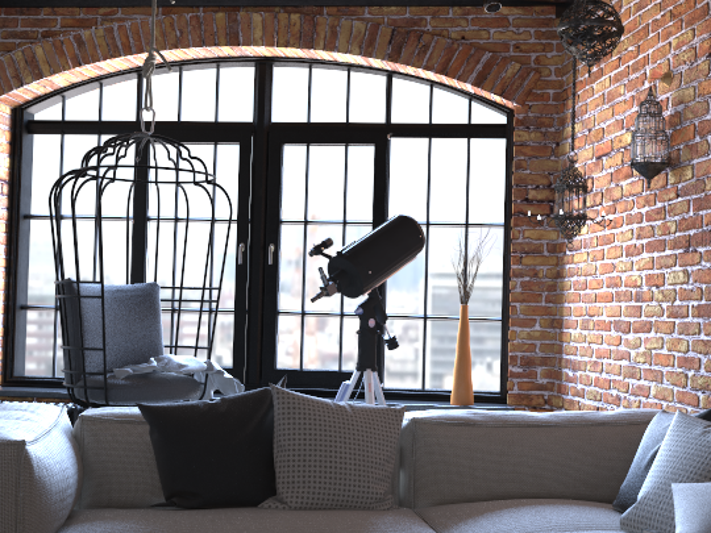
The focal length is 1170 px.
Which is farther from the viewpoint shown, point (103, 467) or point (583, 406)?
point (583, 406)

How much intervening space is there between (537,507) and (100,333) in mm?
2280

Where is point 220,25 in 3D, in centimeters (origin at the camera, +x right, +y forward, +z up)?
(-73, 642, 131)

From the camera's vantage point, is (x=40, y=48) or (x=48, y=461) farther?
(x=40, y=48)

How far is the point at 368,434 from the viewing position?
361cm

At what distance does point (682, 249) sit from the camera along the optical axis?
4.46 metres

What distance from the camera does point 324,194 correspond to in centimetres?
4456

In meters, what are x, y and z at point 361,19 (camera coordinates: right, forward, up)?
(0.04, 6.32, 1.33)

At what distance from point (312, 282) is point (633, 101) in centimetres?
3952

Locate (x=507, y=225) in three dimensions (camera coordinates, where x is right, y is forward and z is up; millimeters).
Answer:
(831, 6337, 223)

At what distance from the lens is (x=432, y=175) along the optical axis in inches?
1745

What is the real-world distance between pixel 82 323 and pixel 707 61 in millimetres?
2648

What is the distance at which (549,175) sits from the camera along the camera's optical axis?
20.0 feet

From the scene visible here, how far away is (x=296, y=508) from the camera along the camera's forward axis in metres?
3.45

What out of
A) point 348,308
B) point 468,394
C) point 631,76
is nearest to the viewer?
point 631,76

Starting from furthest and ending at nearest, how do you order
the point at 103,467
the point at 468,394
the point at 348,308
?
the point at 348,308 → the point at 468,394 → the point at 103,467

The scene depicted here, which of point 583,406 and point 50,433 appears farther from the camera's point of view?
point 583,406

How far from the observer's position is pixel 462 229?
44102 mm

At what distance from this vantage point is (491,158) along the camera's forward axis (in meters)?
44.1

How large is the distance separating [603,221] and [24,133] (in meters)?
3.46

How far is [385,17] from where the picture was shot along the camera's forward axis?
6.30 metres

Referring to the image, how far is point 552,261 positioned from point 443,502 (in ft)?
8.33

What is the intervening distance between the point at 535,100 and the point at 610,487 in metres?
2.82
